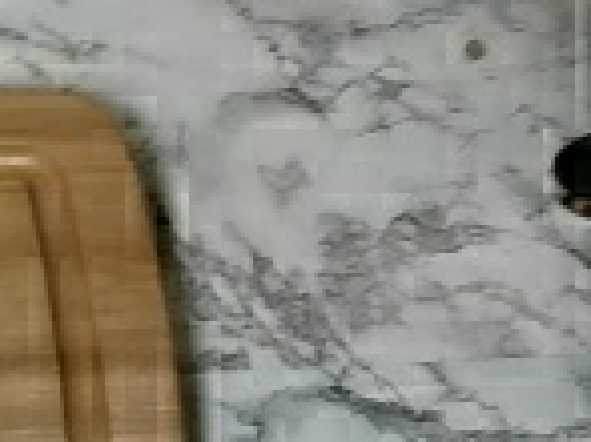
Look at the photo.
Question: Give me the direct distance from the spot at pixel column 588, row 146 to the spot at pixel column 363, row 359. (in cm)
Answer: 8.5 centimetres.

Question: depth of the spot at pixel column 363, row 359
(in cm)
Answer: 32.3 centimetres.

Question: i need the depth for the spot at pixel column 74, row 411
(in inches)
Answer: 11.9 inches.

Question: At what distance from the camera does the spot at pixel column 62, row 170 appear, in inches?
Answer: 12.4 inches.

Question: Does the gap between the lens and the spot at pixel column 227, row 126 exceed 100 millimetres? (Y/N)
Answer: Y.

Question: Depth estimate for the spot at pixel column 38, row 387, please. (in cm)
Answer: 30.4 centimetres.

